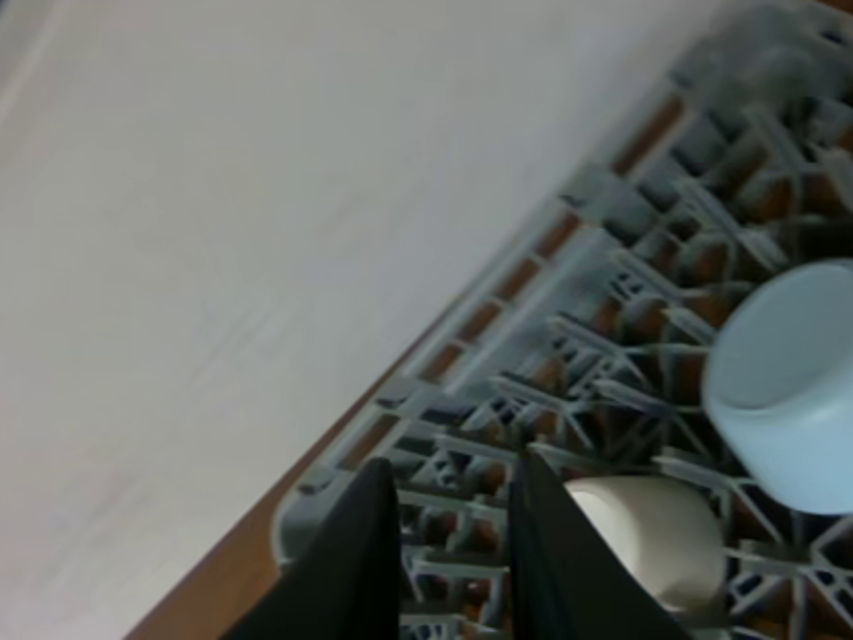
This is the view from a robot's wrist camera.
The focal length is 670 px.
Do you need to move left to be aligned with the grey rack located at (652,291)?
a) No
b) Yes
a
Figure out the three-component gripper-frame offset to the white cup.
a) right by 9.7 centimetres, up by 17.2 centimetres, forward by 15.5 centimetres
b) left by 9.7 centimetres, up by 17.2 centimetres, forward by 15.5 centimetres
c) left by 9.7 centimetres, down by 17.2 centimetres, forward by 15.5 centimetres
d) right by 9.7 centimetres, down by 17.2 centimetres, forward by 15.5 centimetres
d
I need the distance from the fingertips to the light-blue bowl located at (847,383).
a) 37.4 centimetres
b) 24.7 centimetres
b
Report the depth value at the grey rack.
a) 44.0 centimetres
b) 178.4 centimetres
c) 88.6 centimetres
a
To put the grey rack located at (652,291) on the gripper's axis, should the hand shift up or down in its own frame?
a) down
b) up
a
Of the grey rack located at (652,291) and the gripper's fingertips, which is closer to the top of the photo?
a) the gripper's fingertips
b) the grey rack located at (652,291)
b
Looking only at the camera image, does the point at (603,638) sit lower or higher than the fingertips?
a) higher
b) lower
b
